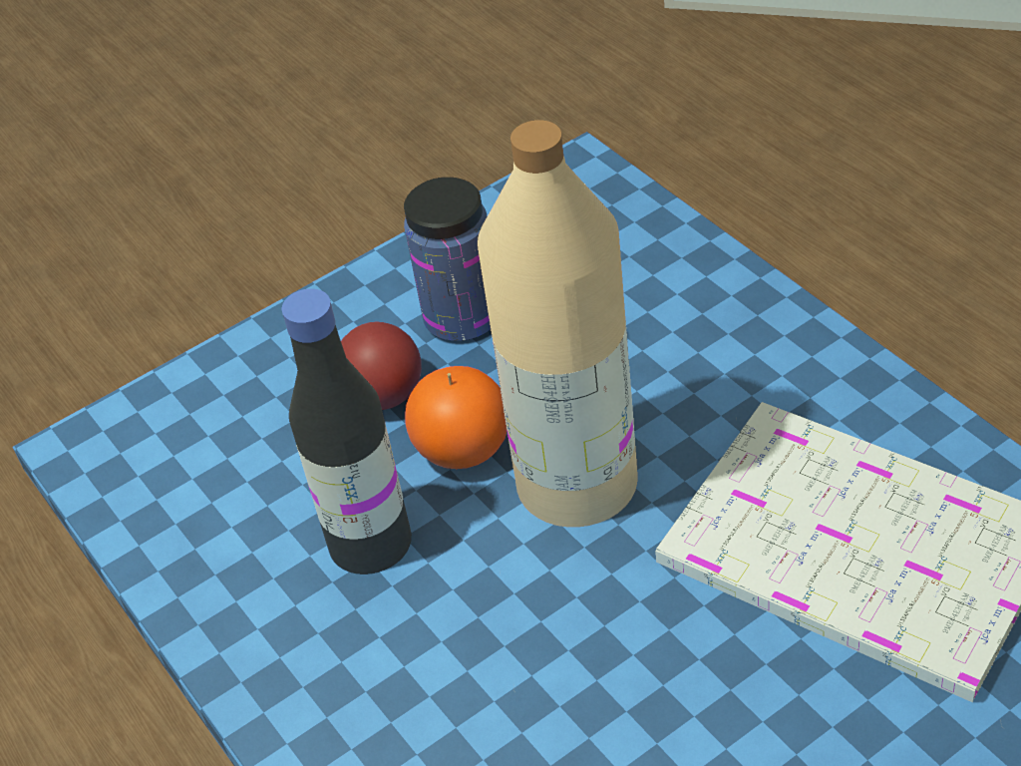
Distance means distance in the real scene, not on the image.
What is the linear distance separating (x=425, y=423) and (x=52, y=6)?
204.0 centimetres

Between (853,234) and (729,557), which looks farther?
(853,234)

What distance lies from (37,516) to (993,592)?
136.6cm

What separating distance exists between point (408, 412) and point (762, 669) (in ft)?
1.021

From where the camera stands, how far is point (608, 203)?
138.1 centimetres

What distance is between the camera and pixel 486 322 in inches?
50.16

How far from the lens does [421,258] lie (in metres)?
1.224

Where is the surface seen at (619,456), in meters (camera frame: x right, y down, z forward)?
(0.075, 0.050, 1.111)

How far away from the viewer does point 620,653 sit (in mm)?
1066

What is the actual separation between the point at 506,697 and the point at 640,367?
1.005 feet

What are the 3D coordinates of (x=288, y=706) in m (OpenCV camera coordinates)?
(-0.146, 0.212, 1.065)

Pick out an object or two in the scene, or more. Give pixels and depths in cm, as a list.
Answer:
- book (857, 548): 108.8 cm
- bottle (343, 444): 103.7 cm

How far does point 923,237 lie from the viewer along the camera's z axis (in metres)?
2.248

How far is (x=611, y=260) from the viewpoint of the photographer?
3.255ft

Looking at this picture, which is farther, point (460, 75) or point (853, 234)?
point (460, 75)

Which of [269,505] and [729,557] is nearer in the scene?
[729,557]

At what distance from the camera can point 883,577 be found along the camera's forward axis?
42.09 inches

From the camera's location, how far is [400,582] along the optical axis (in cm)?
112.6
